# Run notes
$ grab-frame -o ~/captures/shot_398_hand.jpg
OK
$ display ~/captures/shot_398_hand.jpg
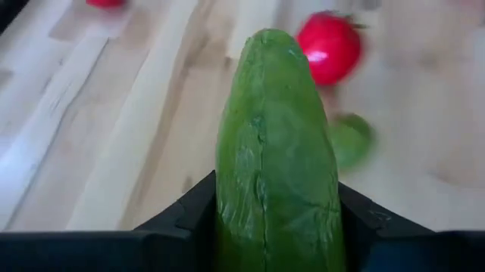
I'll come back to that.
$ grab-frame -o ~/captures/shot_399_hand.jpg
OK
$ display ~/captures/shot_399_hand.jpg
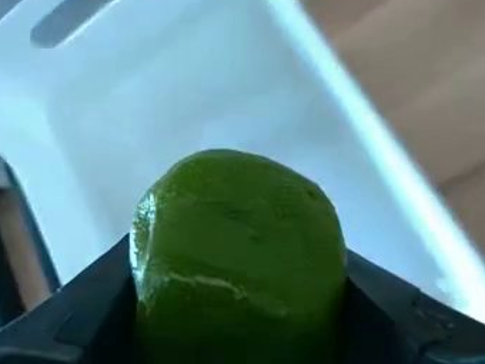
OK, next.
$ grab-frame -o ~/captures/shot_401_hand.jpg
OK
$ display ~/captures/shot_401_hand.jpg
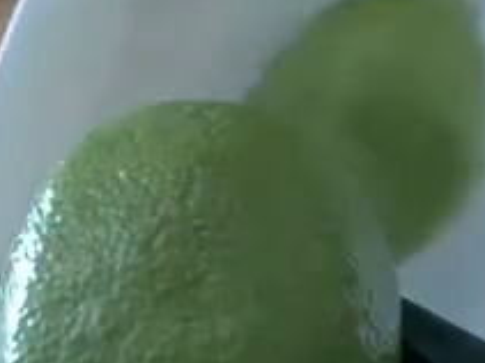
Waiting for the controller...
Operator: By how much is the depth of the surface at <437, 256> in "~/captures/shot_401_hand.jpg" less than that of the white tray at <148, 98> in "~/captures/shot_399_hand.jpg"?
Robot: 79 mm
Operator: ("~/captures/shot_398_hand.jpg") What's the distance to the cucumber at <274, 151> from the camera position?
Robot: 67 mm
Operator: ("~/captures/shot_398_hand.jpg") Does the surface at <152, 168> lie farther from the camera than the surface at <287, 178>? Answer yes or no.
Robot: Yes
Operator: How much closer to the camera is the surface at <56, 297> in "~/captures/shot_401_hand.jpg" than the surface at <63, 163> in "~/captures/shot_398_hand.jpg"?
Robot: 160 mm
